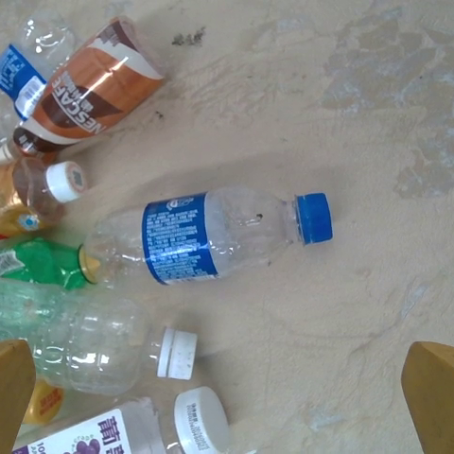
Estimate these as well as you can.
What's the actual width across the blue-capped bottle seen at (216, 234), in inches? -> The blue-capped bottle seen at (216, 234): about 2.1 inches.
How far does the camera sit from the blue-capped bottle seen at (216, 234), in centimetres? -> Maybe 21.8 centimetres.
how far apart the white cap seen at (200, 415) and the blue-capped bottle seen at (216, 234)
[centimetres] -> It's about 10.4 centimetres.
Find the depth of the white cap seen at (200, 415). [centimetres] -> 21.2 centimetres, roughly.
